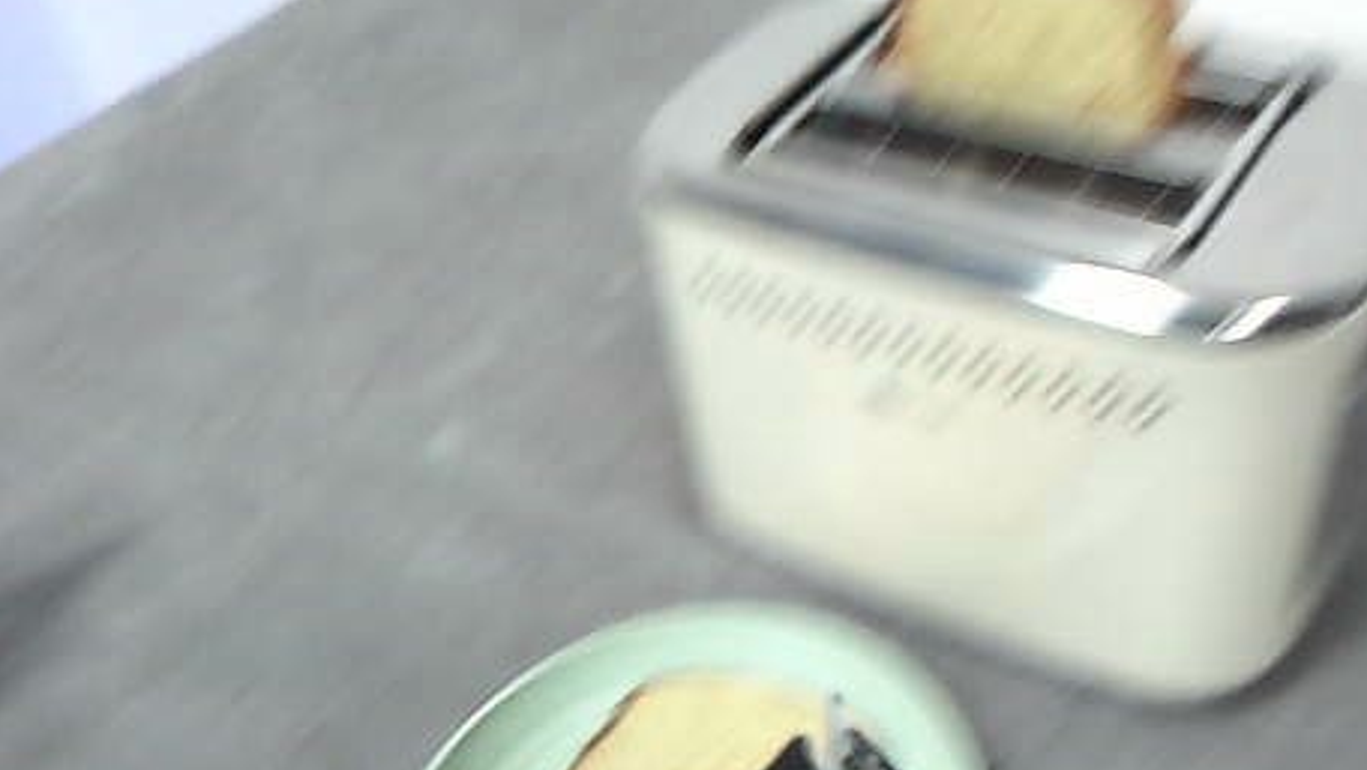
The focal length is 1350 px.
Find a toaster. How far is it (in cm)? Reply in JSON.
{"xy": [1017, 385], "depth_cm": 40.7}
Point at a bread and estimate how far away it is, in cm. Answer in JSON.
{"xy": [676, 753], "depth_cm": 47.2}
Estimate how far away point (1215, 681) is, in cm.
46.7
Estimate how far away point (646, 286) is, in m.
0.71
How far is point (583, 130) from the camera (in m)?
0.83
